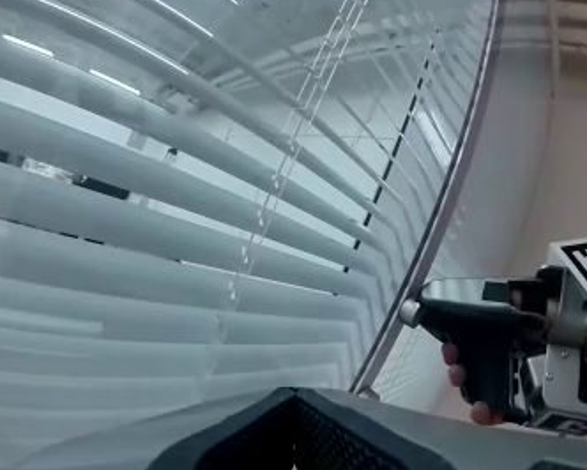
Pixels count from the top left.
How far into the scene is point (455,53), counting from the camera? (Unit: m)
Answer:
0.250 metres.
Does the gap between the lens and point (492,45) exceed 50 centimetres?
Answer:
No.
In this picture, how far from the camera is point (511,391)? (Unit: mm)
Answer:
182 millimetres.
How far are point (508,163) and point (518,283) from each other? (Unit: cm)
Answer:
55.9 centimetres.
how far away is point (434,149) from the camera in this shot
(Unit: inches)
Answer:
10.3 inches.
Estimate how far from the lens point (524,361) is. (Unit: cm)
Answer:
18.1 centimetres.
